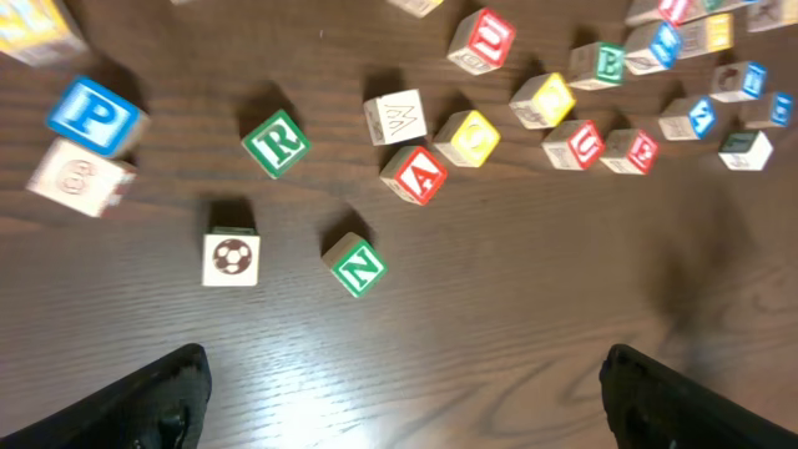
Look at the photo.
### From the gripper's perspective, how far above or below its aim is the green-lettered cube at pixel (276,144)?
Up by 0.011 m

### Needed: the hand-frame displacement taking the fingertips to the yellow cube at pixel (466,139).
Right by 0.045 m, up by 0.002 m and forward by 0.209 m

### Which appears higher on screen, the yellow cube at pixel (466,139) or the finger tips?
The yellow cube at pixel (466,139)

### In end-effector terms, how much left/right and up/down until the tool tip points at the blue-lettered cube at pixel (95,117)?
Left by 0.152 m and up by 0.032 m

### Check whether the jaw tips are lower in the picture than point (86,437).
No

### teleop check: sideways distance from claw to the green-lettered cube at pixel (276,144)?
Left by 0.073 m

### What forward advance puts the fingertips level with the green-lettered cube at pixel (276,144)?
0.161 m

